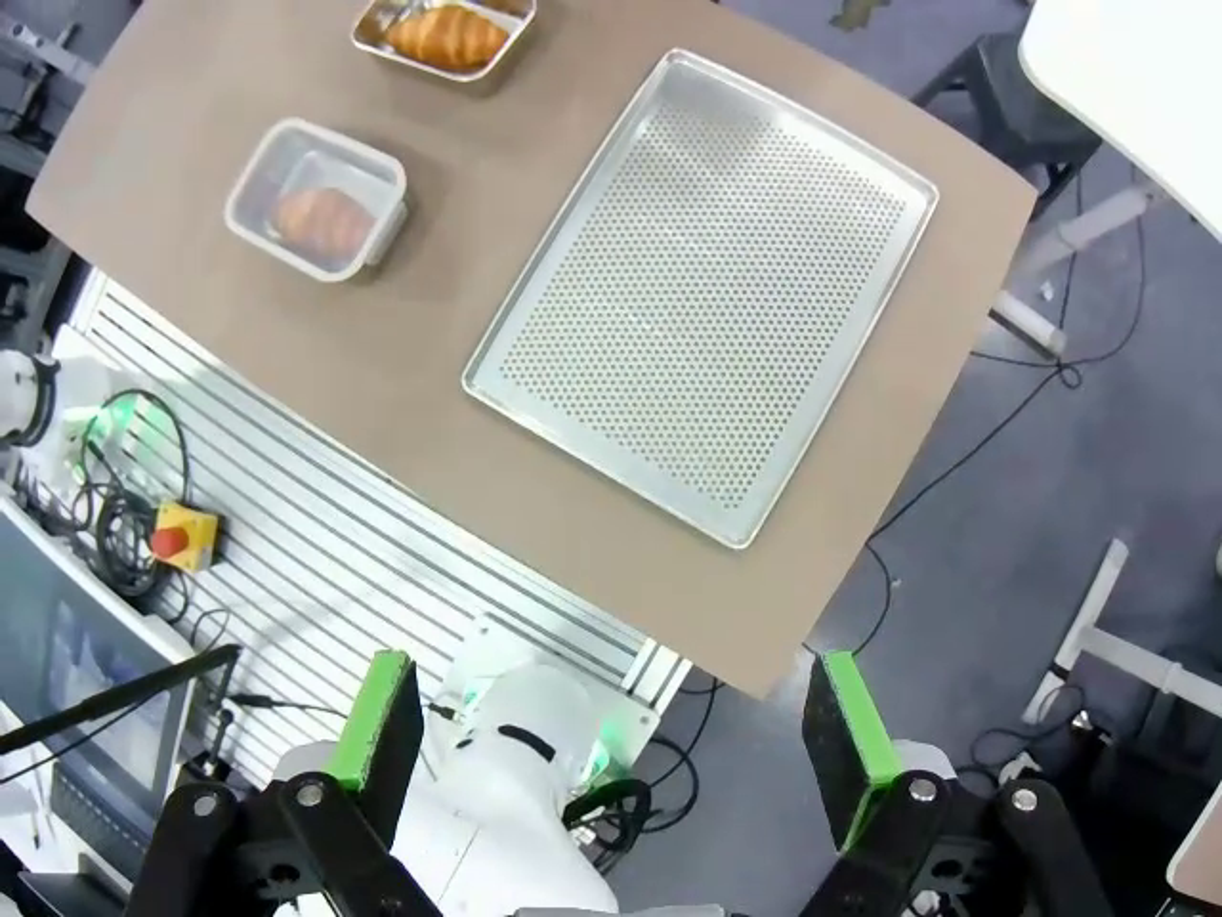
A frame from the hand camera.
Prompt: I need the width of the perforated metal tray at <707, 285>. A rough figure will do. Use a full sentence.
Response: The width of the perforated metal tray at <707, 285> is 31 centimetres.

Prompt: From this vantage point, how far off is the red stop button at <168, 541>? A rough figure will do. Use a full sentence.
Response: The depth of the red stop button at <168, 541> is 73 centimetres.

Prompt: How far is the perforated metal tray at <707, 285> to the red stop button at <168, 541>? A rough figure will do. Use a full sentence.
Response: The 3D distance between the perforated metal tray at <707, 285> and the red stop button at <168, 541> comes to 69 centimetres.

